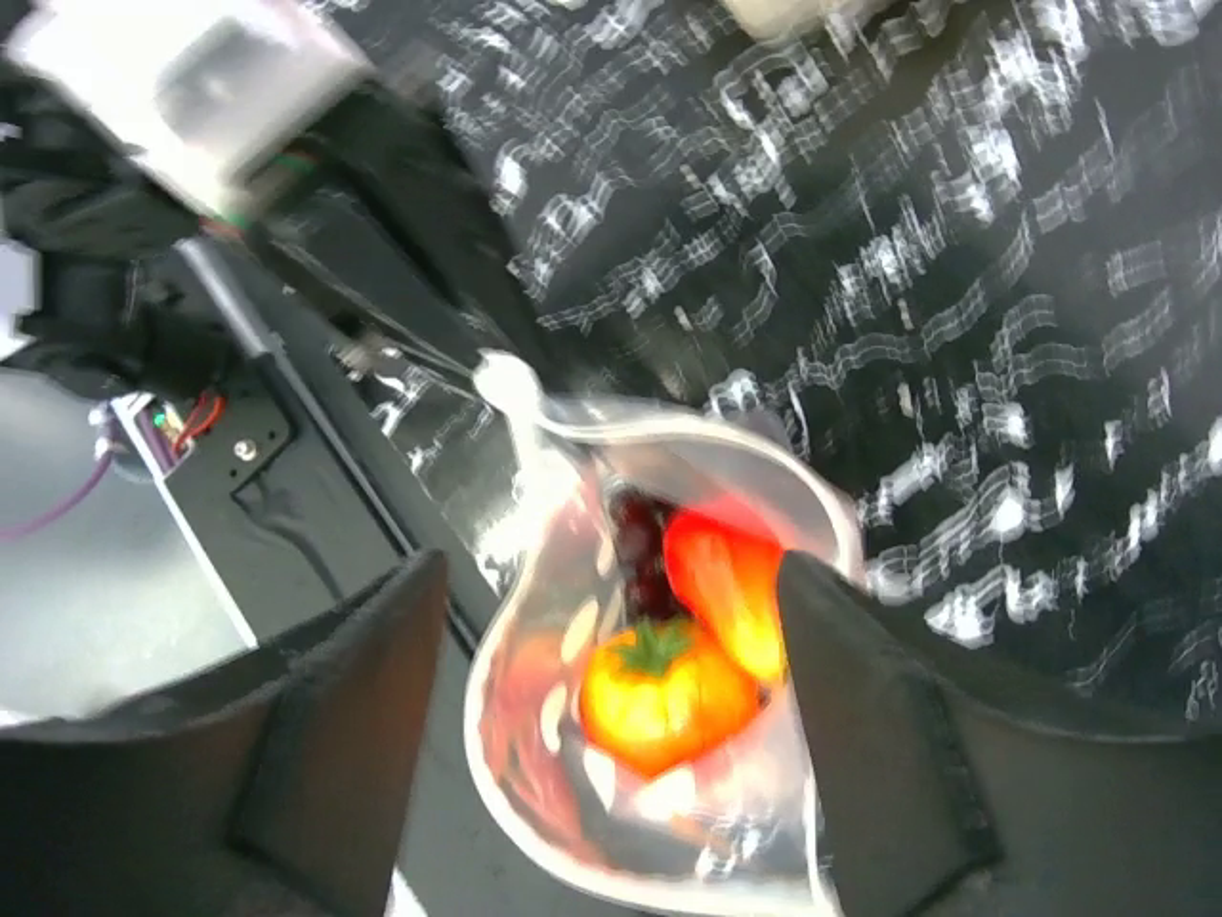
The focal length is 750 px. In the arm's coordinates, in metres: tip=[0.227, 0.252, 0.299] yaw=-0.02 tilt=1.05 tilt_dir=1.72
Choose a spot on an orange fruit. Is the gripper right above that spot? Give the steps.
Orange fruit: pixel (661, 698)
Spot straight below the gripper: (727, 572)
Error right in the image ≈ -0.028 m
Error up in the image ≈ -0.053 m
Image right, in the arm's axes = (cos(yaw), sin(yaw)) = (cos(-0.02), sin(-0.02)) = (1.000, -0.020)
Image up, in the arm's axes = (-sin(yaw), cos(yaw)) = (0.020, 1.000)
Move = error right × image right + error up × image up = -0.028 × (1.000, -0.020) + (-0.053) × (0.020, 1.000) = (-0.029, -0.052) m
Goal = tip + move = (0.227, 0.252) + (-0.029, -0.052) = (0.198, 0.200) m
Distance to move = √((-0.029)² + (-0.052)²) = 0.060 m
Lined up (within 0.02 m)? 0.060 ≥ 0.02, so no
